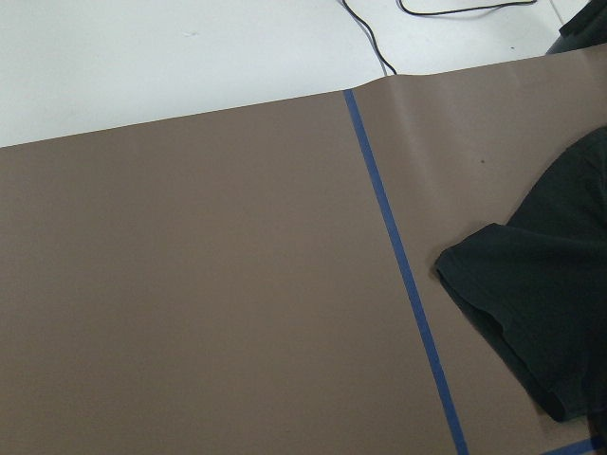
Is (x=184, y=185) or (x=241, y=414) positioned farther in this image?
(x=184, y=185)

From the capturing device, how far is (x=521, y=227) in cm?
45.3

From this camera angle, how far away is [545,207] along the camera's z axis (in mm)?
462

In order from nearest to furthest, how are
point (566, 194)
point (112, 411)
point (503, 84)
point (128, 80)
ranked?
point (112, 411)
point (566, 194)
point (503, 84)
point (128, 80)

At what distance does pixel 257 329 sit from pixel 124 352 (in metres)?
0.117

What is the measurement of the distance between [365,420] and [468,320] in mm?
134

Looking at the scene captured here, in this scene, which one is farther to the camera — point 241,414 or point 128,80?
point 128,80

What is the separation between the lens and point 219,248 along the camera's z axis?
0.423m

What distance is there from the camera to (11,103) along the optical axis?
1.828 feet

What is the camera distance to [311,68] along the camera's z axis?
2.034 feet

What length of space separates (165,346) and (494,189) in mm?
364

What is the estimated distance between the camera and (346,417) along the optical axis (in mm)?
385

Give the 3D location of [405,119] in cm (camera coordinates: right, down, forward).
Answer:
(11.1, -12.1, 48.2)

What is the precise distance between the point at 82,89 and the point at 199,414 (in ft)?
1.453

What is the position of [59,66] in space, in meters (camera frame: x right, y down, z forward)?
(-0.324, -0.217, 0.583)

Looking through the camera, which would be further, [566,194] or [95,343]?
[566,194]

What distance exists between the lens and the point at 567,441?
1.283ft

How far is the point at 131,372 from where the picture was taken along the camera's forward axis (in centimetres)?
38.3

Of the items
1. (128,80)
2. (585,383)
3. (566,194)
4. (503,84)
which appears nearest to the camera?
(585,383)

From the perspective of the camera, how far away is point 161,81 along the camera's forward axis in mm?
592

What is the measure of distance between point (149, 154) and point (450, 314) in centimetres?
33.6

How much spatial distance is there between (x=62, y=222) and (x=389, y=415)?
13.83 inches

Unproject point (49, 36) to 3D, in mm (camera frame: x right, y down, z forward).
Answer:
(-346, -264, 597)
